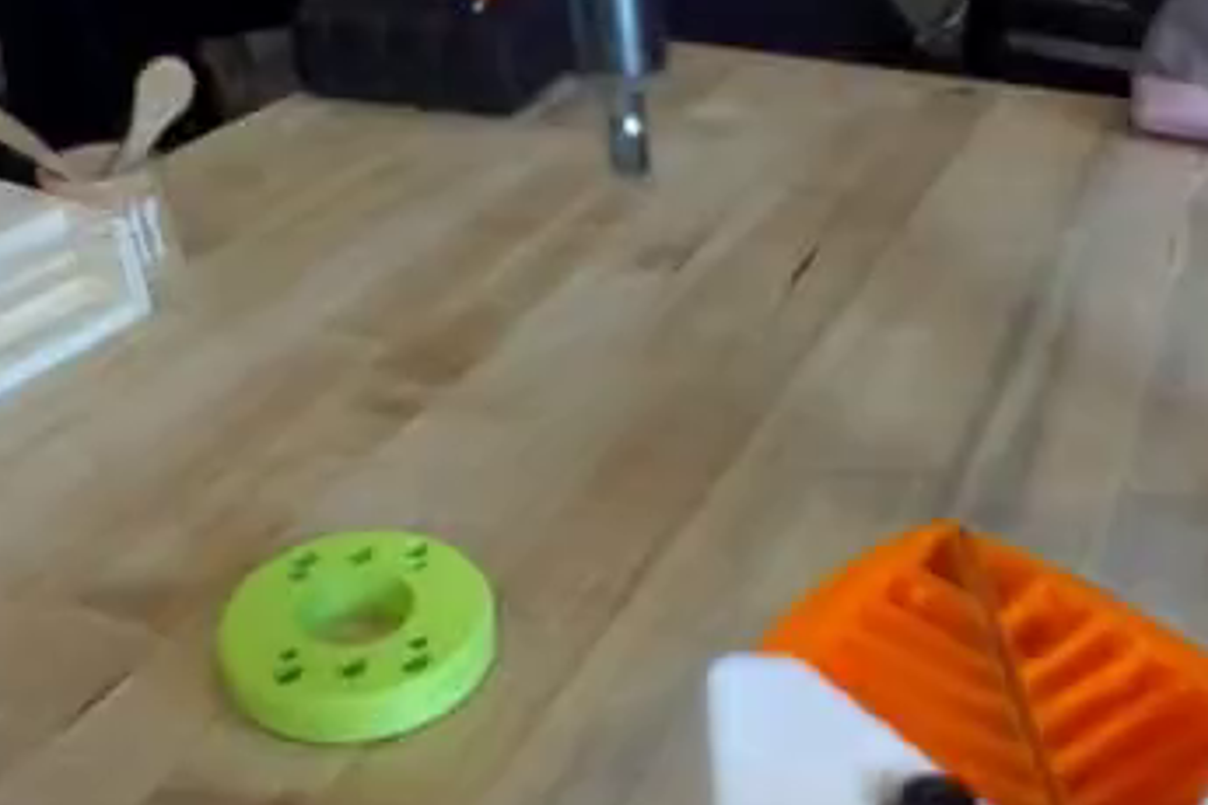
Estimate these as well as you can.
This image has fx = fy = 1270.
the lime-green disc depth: 43.2 centimetres
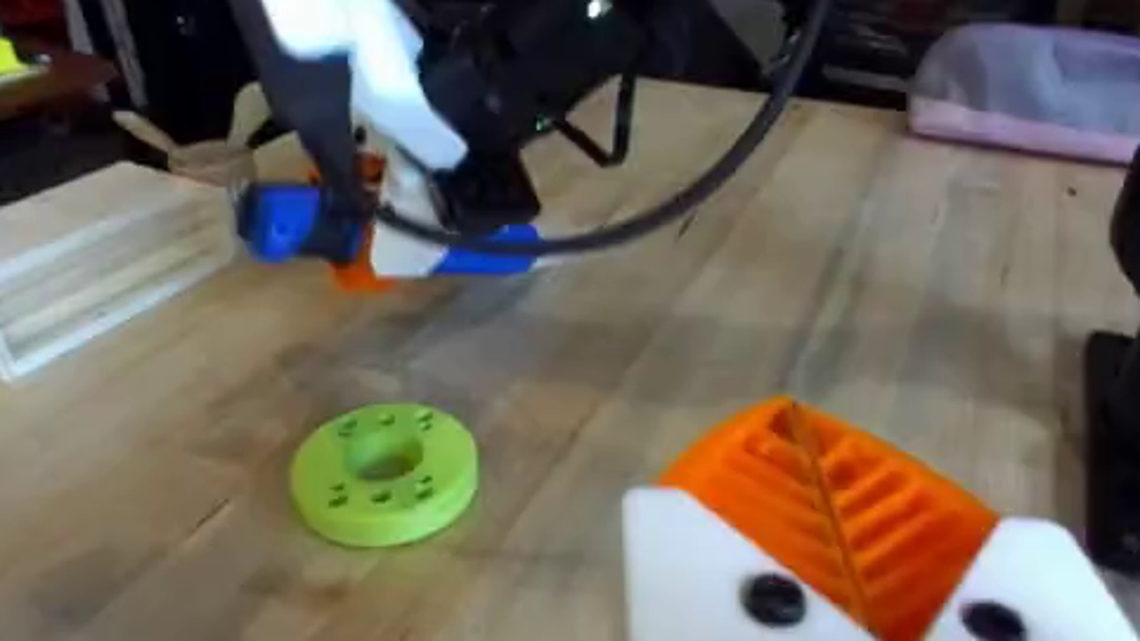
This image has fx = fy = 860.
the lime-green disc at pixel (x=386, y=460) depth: 43.2 centimetres
